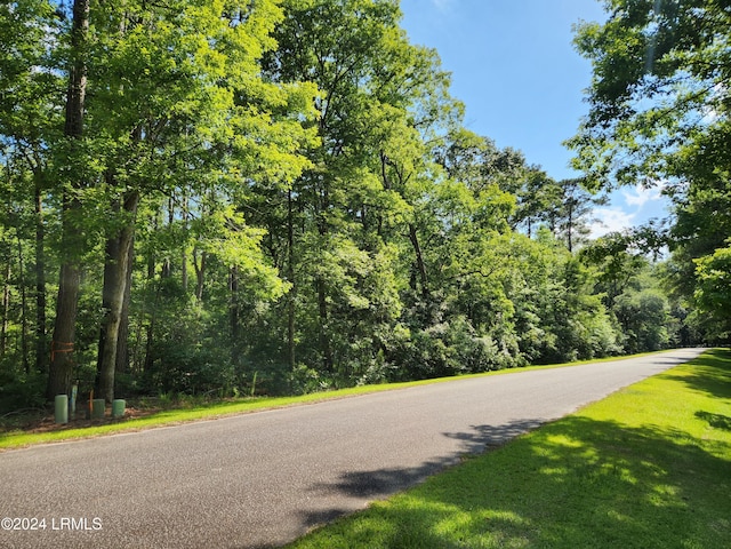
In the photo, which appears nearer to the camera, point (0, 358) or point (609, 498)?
point (609, 498)

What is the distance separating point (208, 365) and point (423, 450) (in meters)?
11.0

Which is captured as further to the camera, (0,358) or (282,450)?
(0,358)

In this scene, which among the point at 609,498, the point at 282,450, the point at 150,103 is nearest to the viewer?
the point at 609,498

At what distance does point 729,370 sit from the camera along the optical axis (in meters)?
25.6

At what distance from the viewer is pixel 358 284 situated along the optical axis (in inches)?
758

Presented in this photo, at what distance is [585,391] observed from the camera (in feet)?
43.2

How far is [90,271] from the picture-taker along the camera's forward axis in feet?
59.7

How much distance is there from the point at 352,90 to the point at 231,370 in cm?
1424

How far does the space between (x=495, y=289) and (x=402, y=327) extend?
7814 mm

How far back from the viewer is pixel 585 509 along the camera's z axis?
445cm

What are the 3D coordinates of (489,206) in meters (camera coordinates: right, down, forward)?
(8.00, -4.39, 26.55)

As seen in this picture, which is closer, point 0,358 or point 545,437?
point 545,437

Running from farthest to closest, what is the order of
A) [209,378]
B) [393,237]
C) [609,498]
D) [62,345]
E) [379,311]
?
[393,237]
[379,311]
[209,378]
[62,345]
[609,498]

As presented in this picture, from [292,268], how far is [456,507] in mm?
13790

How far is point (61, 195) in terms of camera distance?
39.9 feet

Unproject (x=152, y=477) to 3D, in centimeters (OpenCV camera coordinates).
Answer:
(-271, 258, 523)

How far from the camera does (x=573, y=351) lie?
112ft

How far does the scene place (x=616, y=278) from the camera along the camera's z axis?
9.38 metres

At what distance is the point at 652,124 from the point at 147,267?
22243 mm

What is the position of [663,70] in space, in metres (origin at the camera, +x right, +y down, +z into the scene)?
(5.36, -3.67, 7.40)

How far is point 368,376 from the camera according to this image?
59.2 feet

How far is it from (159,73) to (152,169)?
2.07 m
